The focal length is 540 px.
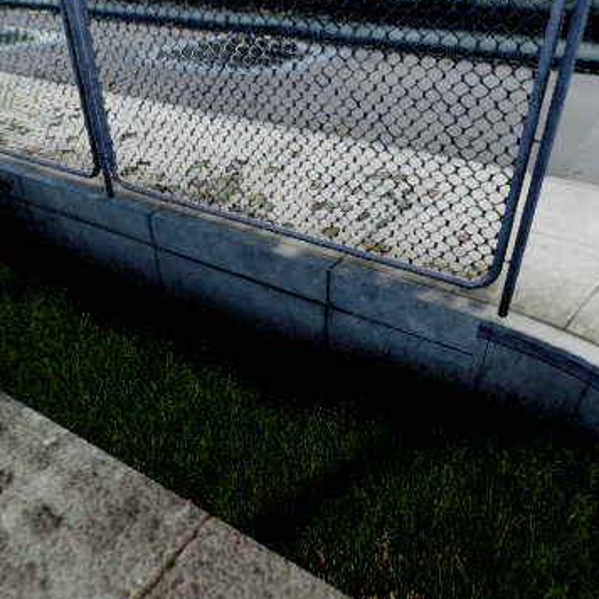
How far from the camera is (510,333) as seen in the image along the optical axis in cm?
353

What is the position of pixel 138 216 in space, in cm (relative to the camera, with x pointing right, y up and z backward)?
(-148, 77, -500)

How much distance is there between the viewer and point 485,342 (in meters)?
3.67

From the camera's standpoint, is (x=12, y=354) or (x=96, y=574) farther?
(x=12, y=354)

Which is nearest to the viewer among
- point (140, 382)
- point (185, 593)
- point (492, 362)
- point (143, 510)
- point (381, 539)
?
point (185, 593)

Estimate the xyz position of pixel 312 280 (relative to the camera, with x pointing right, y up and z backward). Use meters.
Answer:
(0.10, 0.15, -4.24)

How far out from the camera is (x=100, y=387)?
12.9ft

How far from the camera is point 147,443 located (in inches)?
135

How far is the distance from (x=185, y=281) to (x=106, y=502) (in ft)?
9.45

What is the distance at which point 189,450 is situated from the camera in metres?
3.49

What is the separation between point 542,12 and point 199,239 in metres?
13.6

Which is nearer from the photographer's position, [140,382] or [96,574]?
[96,574]

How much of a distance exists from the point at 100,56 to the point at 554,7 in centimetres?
1196

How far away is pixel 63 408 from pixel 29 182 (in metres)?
3.05

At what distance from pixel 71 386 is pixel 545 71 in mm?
3585

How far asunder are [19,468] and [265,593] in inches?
52.8

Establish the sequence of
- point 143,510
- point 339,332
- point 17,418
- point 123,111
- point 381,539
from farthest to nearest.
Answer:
point 123,111 → point 339,332 → point 17,418 → point 381,539 → point 143,510

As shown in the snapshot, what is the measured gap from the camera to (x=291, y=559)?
8.39 feet

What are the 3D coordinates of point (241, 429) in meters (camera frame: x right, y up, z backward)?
(-0.39, -0.88, -3.62)

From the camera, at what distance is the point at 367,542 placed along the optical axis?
271 centimetres

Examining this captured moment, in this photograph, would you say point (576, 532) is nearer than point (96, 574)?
No

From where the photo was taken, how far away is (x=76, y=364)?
4040mm

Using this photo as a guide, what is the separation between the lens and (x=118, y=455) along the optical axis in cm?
336
